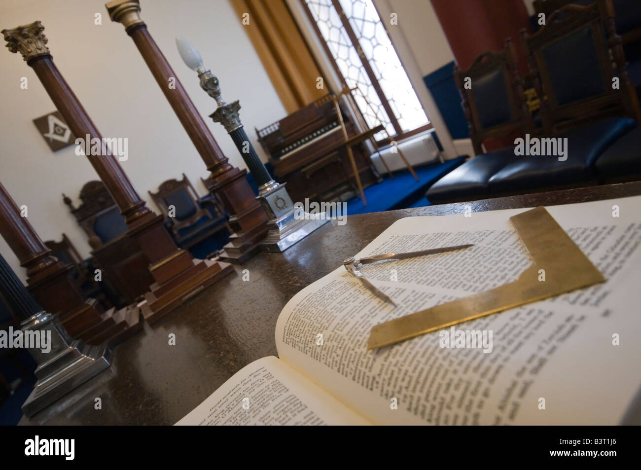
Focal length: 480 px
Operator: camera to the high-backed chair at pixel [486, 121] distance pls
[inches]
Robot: 106.0in.
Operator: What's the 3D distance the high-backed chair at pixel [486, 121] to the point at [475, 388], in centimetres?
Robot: 222.2cm.
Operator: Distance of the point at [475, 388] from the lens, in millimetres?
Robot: 775mm.
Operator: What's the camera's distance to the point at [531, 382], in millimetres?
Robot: 747mm.
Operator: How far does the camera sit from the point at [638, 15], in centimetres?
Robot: 262.8cm.
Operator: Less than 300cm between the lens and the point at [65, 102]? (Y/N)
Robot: Y.
